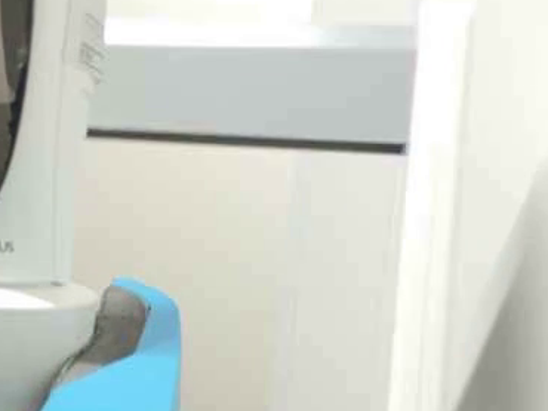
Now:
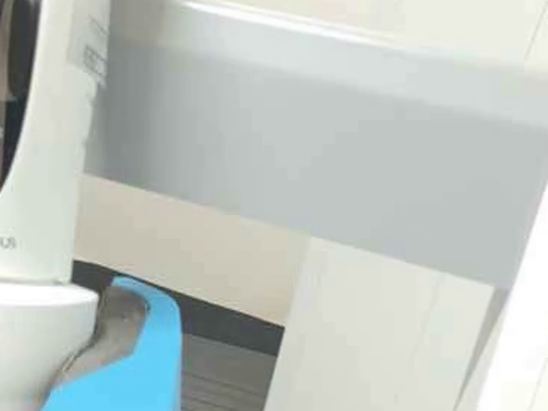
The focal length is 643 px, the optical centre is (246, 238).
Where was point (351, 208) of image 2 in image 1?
[304, 117]
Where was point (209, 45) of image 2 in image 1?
[205, 38]
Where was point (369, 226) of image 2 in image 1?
[317, 125]
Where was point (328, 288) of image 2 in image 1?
[301, 323]
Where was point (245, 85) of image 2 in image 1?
[229, 57]
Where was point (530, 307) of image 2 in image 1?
[419, 147]
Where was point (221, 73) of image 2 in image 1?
[214, 53]
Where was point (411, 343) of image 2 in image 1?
[372, 319]
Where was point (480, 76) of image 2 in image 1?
[364, 30]
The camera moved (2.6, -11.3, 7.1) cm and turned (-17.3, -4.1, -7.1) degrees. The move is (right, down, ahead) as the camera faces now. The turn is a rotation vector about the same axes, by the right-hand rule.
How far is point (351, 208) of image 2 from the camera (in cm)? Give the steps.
Match in image 1: (304, 117)
Lens distortion: small
With the camera's turn undone = (304, 117) rotated by (17.3, 4.1, 7.1) degrees = (390, -93)
Disparity in y = -93 − 208 = -301 px
Pixels from centre = -93 − 238 = -331 px
Depth = (focal length × move down − pixels from centre × move ahead) / disparity = (643 × (-11.3) − (-331) × 7.1) / (-301) = (-7265.9 − (-2350.1)) / (-301) = -4915.8 / (-301) = 16.3 cm
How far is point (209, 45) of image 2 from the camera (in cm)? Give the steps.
Match in image 1: (205, 38)
Lens distortion: small
With the camera's turn undone = (205, 38) rotated by (17.3, 4.1, 7.1) degrees = (291, -206)
Disparity in y = -206 − 45 = -251 px
Pixels from centre = -206 − 238 = -444 px
Depth = (focal length × move down − pixels from centre × move ahead) / disparity = (643 × (-11.3) − (-444) × 7.1) / (-251) = (-7265.9 − (-3152.4)) / (-251) = -4113.5 / (-251) = 16.4 cm
